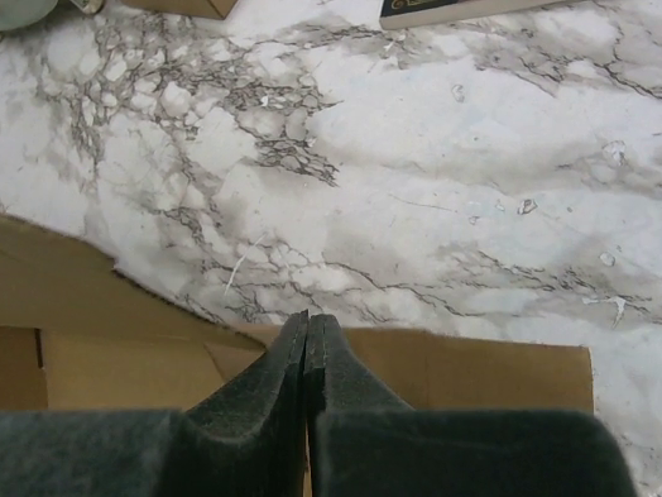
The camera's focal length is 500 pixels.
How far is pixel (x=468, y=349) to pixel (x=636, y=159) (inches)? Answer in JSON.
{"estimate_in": 5.1}
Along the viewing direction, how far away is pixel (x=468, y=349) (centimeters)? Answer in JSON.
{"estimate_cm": 15.8}
